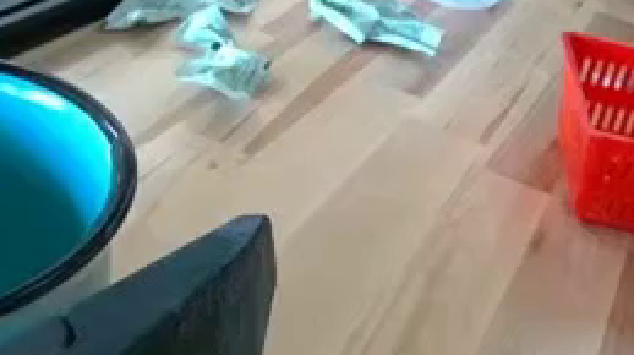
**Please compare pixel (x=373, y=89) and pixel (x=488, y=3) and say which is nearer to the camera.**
Pixel (x=373, y=89)

